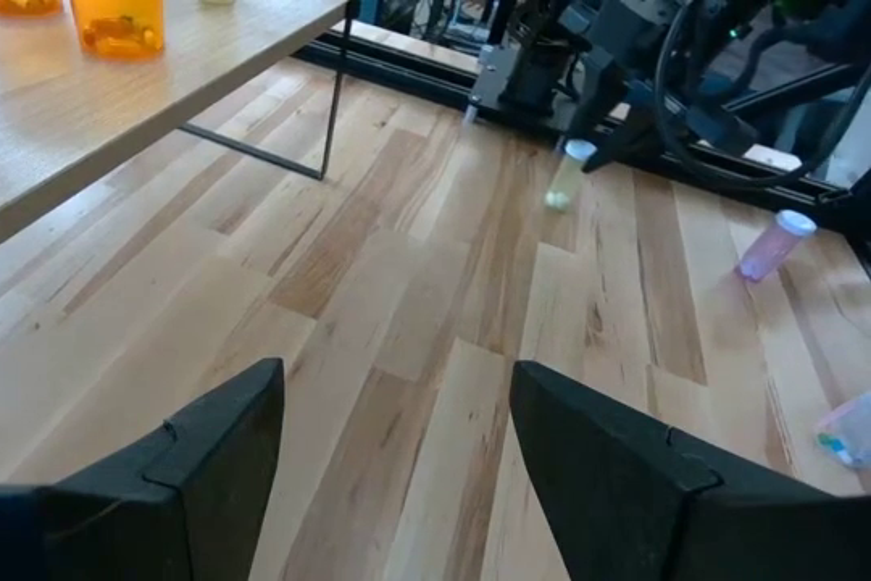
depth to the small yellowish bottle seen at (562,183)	48.5 centimetres.
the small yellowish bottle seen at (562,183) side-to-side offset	Right: 17.6 centimetres.
